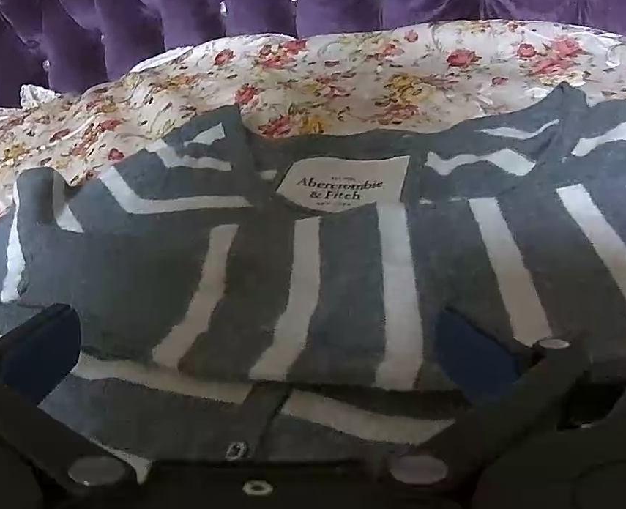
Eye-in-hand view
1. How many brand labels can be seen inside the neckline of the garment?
Just one
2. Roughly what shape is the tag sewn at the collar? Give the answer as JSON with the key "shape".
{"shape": "rectangular"}
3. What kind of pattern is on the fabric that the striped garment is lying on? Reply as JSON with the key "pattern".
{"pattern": "floral"}
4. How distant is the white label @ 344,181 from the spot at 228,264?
That's roughly 8.6 cm.
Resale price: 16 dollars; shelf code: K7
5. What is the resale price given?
16 dollars
